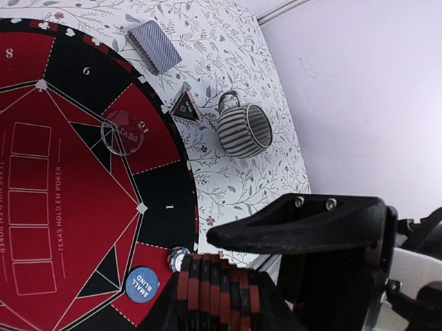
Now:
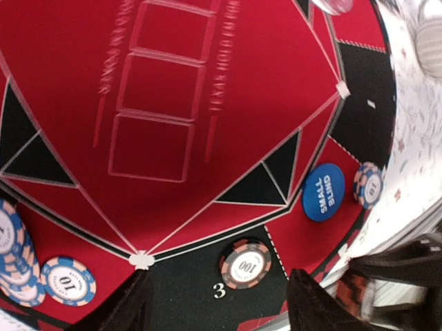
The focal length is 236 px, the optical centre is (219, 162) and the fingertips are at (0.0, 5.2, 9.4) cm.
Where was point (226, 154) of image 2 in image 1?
[74, 272]
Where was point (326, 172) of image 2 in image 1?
[138, 273]
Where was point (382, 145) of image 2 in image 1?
[187, 230]
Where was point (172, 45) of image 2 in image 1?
[30, 218]
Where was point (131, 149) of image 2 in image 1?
[25, 280]
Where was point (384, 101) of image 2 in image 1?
[182, 199]
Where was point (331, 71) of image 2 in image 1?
[130, 199]
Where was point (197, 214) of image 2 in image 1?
[69, 306]
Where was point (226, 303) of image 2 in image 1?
out of view
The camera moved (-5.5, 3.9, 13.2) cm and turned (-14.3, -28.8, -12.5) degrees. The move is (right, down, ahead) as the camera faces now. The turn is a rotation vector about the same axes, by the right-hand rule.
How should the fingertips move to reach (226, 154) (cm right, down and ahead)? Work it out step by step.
In image 1: (74, 272)
Lens distortion: too large to triangulate
Depth ≈ 14.9 cm
Right of the camera = (x − centre x) × depth / focal length = (226 − 219) × 14.9 / 236 = 0.4 cm
Down from the camera = (y − centre y) × depth / focal length = (154 − 162) × 14.9 / 236 = -0.5 cm
From the fingertips = (right, down, depth) − fingertips = (0.4, -0.5, 14.9) − (0.0, 5.2, 9.4) = (0.4, -5.7, 5.5) cm
Between the fingers? no
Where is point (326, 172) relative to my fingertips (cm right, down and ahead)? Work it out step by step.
In image 1: (138, 273)
Lens distortion: too large to triangulate
Depth ≈ 17.6 cm
Right of the camera ≈ 8.6 cm
Down from the camera ≈ 0.8 cm
From the fingertips = (right, down, depth) − fingertips = (8.6, 0.8, 17.6) − (0.0, 5.2, 9.4) = (8.6, -4.4, 8.2) cm
Between the fingers? no
